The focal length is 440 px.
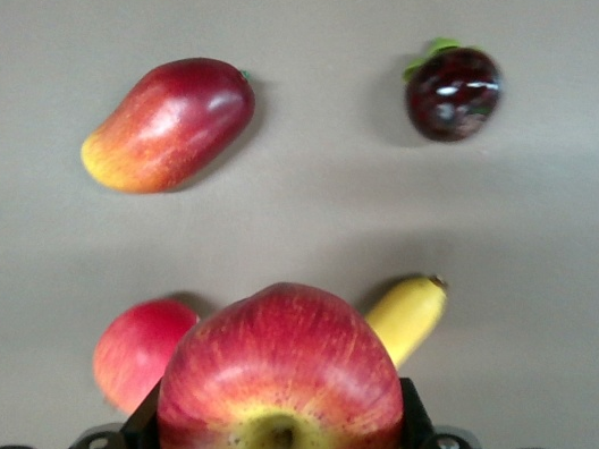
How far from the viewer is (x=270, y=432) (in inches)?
4.47

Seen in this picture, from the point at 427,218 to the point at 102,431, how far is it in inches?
10.44

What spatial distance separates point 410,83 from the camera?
0.285 m

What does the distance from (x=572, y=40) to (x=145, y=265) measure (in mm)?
352

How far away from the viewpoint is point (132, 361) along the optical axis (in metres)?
0.279

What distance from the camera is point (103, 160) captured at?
0.284 m

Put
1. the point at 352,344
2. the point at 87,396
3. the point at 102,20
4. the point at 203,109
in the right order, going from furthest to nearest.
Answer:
the point at 87,396
the point at 102,20
the point at 203,109
the point at 352,344

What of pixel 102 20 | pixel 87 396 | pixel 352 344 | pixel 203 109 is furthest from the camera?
pixel 87 396

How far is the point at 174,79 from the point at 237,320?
198mm

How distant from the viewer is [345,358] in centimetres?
11.2

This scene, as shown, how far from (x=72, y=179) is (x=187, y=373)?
271mm

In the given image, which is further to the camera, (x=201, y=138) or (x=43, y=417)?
(x=43, y=417)

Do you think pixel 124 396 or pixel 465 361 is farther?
pixel 465 361

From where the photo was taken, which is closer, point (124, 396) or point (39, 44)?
point (124, 396)

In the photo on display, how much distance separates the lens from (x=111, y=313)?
345mm

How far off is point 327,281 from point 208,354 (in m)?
0.227

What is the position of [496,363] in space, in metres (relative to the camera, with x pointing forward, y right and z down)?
(0.336, 0.155, 0.110)

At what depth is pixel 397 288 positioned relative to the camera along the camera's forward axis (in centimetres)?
31.6

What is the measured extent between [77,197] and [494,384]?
35.4 cm

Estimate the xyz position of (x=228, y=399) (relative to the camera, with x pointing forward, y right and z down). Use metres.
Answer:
(0.109, -0.018, 0.044)

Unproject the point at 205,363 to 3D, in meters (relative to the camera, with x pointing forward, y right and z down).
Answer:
(0.113, -0.024, 0.036)

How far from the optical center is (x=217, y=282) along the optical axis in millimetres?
339

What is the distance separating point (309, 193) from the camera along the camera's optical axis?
32.9cm
